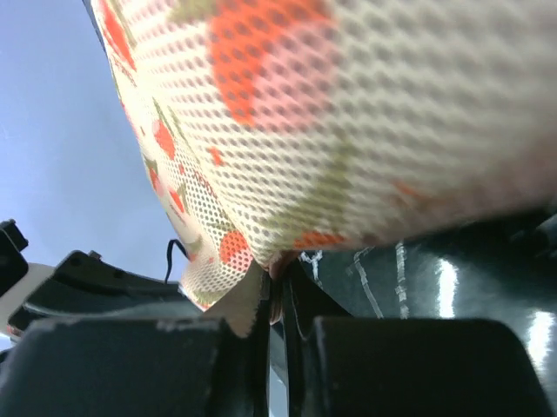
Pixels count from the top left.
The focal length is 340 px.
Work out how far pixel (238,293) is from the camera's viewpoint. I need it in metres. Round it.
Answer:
Depth: 0.09 metres.
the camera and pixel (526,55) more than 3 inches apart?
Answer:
No
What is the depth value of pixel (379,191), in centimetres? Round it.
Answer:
Roughly 8 centimetres from the viewpoint.
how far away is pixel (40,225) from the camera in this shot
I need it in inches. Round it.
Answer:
24 inches.
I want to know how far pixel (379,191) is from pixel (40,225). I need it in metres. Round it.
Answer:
Just about 0.69 metres.
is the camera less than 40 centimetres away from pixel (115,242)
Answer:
No
